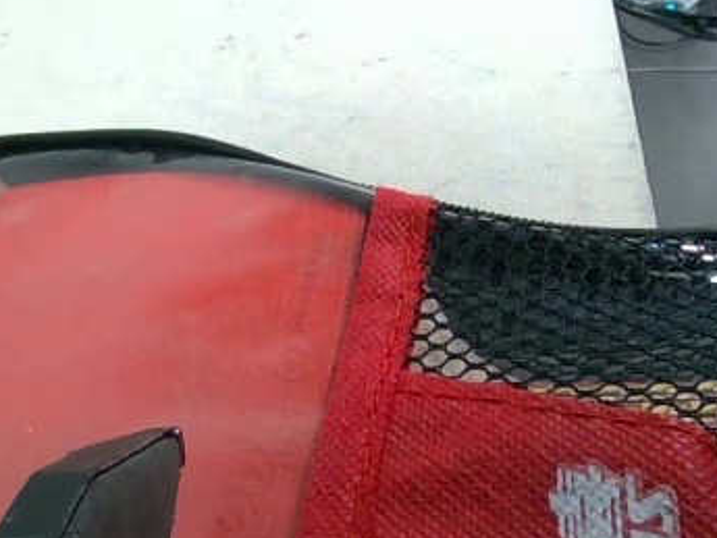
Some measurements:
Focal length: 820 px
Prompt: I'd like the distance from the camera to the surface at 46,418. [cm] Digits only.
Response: 13.5

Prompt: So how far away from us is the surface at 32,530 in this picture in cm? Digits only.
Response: 7.0

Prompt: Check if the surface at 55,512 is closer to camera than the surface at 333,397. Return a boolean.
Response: true

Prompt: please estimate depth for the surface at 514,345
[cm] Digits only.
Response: 12.2

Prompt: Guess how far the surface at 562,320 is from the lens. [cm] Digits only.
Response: 12.4

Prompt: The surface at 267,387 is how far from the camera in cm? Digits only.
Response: 12.8

